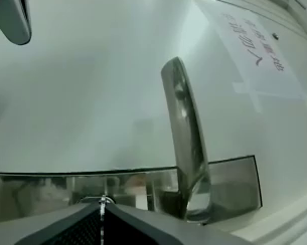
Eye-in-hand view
> What's the distance to the lever handle at (186, 130) from the camera position? [centimetres] Just the number.
11
> what depth is pixel (191, 125) at
[centimetres] Just the number.
11
> Assess if pixel (74, 226) is at a larger distance from the camera than the lock plate at (30, 195).
No.
> Can you tell how far the door at (90, 56) is from the camera? [centimetres] Just the number.
20
> farther from camera: pixel (131, 154) or pixel (185, 19)?
pixel (185, 19)
> Need the closer of pixel (163, 28) and pixel (49, 108) to the camera.
pixel (49, 108)
> What's the spatial distance between the door at (90, 56) and the lock plate at (30, 195)? [centimetres] Just the number.
20
> So how far away from us is pixel (219, 199) in this picture? [centimetres] Just the number.
17
